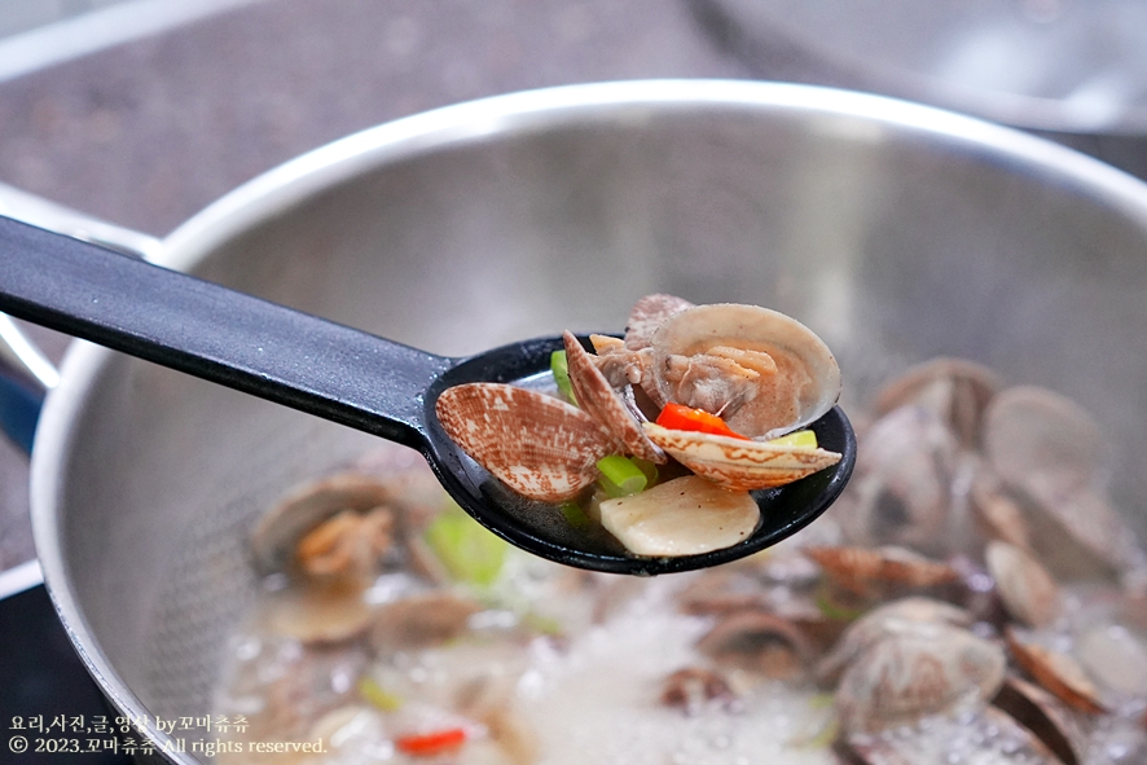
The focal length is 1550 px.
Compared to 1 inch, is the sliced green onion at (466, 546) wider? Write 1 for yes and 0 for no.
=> 0
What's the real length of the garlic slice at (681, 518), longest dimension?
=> ~1.1 inches
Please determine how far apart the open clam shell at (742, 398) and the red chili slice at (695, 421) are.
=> ~0.6 inches
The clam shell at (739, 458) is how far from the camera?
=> ~10.2 inches
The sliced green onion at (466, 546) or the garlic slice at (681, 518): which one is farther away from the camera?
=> the sliced green onion
